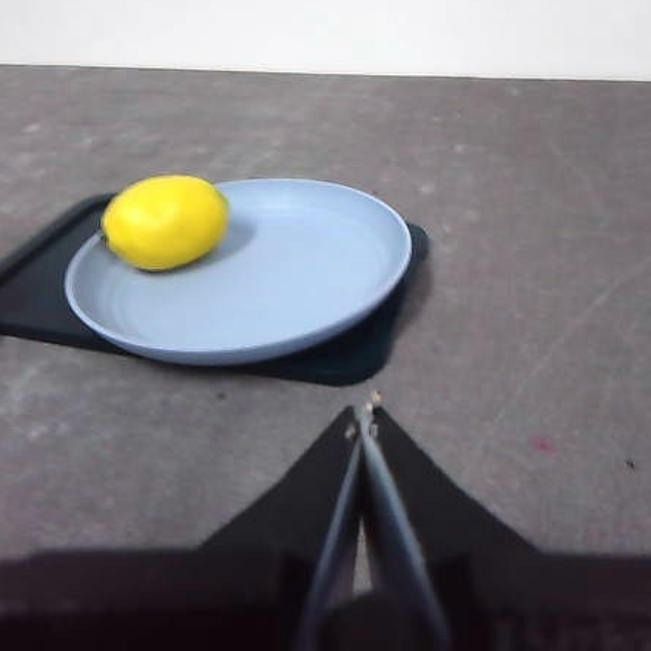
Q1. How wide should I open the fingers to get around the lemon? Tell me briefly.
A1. Maybe 7.4 centimetres.

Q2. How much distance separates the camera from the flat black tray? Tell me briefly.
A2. It's 41.7 centimetres away.

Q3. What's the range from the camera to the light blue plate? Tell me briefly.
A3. About 40.0 centimetres.

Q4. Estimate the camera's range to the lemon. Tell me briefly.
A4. Close to 39.1 centimetres.

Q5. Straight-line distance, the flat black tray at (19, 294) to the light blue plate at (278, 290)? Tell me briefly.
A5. It's about 16.4 centimetres.

